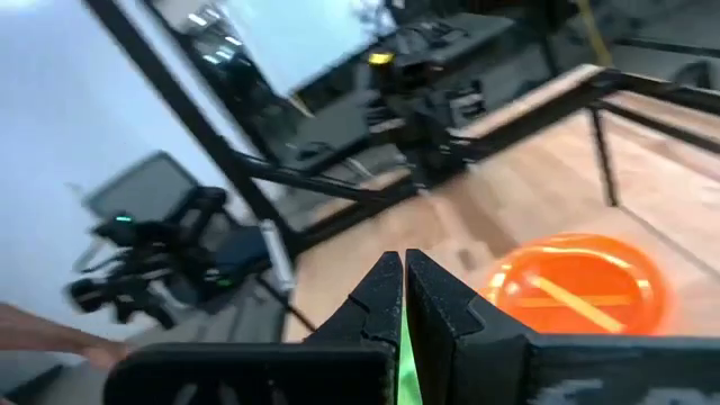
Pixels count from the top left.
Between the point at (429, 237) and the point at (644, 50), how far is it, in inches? 122.0 inches.
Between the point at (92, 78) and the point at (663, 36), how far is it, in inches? 155.8 inches.
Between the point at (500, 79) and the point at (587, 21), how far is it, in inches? 32.9 inches.
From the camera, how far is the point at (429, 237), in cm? 62.9 centimeters.
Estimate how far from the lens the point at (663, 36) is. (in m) 2.711 meters.
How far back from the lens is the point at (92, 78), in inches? 87.9 inches.
